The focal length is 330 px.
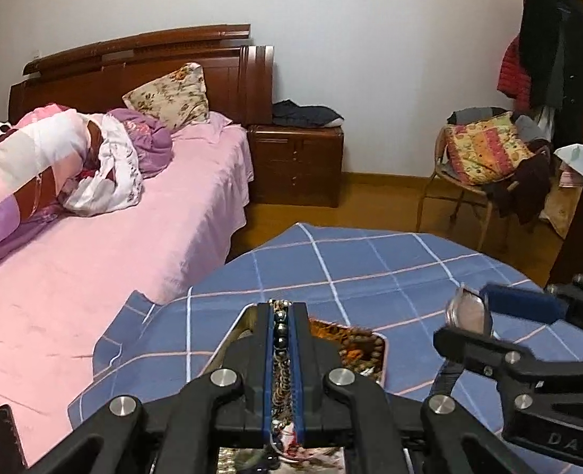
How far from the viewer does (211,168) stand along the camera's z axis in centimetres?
123.0

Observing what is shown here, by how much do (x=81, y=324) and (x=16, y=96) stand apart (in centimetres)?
236.8

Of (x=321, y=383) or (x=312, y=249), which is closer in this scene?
(x=321, y=383)

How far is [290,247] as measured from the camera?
1.588 ft

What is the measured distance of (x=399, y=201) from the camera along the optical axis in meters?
2.078

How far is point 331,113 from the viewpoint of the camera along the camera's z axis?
6.204 ft

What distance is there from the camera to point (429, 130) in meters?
2.111

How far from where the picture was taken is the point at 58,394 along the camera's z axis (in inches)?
14.47

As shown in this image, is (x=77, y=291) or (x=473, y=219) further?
(x=473, y=219)

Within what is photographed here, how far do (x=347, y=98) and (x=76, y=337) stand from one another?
2028 mm

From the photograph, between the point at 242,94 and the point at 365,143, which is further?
the point at 365,143

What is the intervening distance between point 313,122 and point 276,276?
1555mm

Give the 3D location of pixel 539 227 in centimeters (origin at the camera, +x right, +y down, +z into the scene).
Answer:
(181.7, -5.2, 188.6)

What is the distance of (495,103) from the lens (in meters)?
1.973

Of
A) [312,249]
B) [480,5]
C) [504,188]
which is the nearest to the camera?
[312,249]

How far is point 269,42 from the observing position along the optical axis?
179.7 cm

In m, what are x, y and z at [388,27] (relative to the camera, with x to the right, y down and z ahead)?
(0.646, -1.354, 1.743)

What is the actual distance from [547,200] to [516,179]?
1.172 m

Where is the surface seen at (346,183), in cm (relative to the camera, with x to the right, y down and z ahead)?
(39.3, -37.4, 227.8)

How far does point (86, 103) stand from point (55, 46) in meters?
0.675

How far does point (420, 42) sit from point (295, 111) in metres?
1.009

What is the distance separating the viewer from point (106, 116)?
1082mm

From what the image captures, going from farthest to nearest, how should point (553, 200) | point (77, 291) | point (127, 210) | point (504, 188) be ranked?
point (553, 200)
point (504, 188)
point (127, 210)
point (77, 291)
